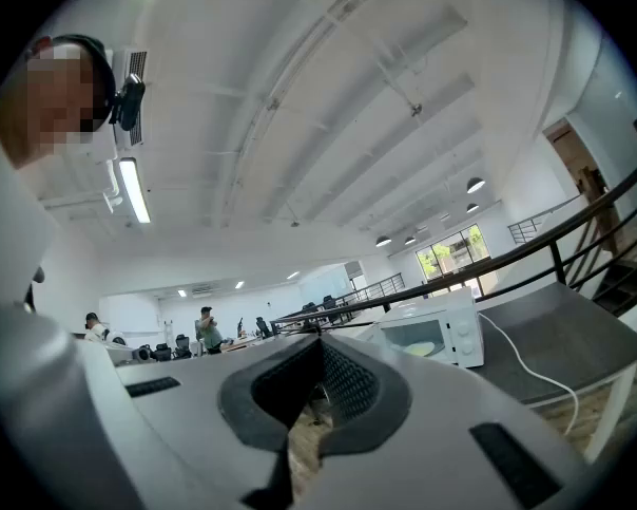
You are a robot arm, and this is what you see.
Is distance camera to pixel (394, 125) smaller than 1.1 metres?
nope
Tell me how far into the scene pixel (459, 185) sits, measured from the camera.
approx. 4.60 metres
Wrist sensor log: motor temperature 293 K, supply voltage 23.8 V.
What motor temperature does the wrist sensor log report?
The reported motor temperature is 293 K.
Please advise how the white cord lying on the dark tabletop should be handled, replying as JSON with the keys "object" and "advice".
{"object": "white cord", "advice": "Move it gently, without pulling or kinking it, and keep it from snagging on the gripper."}
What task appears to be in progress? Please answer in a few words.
Operating a gripper near a microwave
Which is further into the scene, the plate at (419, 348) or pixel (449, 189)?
pixel (449, 189)
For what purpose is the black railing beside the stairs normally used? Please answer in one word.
Safety
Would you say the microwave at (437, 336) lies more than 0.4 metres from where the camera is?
yep
